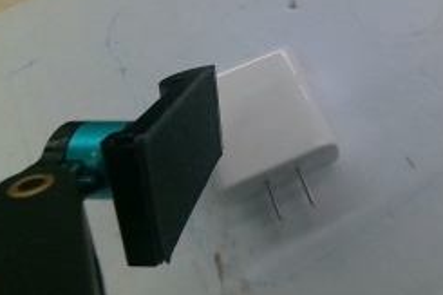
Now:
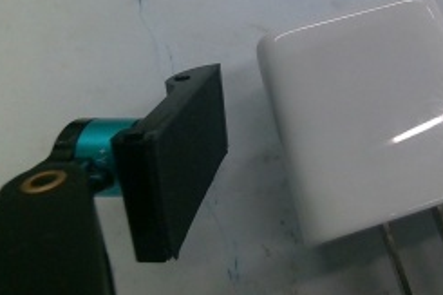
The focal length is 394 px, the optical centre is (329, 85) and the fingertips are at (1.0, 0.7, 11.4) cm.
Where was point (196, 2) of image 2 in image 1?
[159, 66]
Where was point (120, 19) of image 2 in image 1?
[111, 84]
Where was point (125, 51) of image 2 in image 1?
[116, 104]
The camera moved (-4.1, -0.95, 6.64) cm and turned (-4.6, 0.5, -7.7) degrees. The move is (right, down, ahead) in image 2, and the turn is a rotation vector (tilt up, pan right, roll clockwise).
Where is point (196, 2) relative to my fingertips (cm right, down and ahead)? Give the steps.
Match in image 1: (159, 66)
Lens distortion: small
With the camera's turn undone = (159, 66) rotated by (4.6, -0.5, 7.7) degrees = (160, 11)
Disparity in x = 160 - 196 = -36 px
Pixels from centre = 160 - 329 = -169 px
Depth = (focal length × move right - pixels from centre × move ahead) / disparity = (394 × (-4.1) - (-169) × 6.64) / (-36) = (-1615.4 - (-1122.16)) / (-36) = -493.24 / (-36) = 13.7 cm
Right of the camera = (x - centre x) × depth / focal length = (196 - 329) × 13.7 / 394 = -4.6 cm
Down from the camera = (y - centre y) × depth / focal length = (2 - 85) × 13.7 / 394 = -2.9 cm
From the fingertips = (right, down, depth) - fingertips = (-4.6, -2.9, 13.7) - (1.0, 0.7, 11.4) = (-5.6, -3.6, 2.3) cm
If I closed now, would that point be between the fingertips? no
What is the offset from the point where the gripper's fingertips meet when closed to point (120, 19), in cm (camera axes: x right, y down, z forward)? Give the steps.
Match in image 1: (111, 84)
Lens distortion: small, but the point shifts too little to triangulate reliably
Depth by eye ≈ 12.8 cm
Right of the camera = (x - centre x) × depth / focal length = (120 - 329) × 12.8 / 394 = -6.8 cm
Down from the camera = (y - centre y) × depth / focal length = (19 - 85) × 12.8 / 394 = -2.1 cm
From the fingertips = (right, down, depth) - fingertips = (-6.8, -2.1, 12.8) - (1.0, 0.7, 11.4) = (-7.8, -2.8, 1.4) cm
If I closed now, would that point be between the fingertips? no
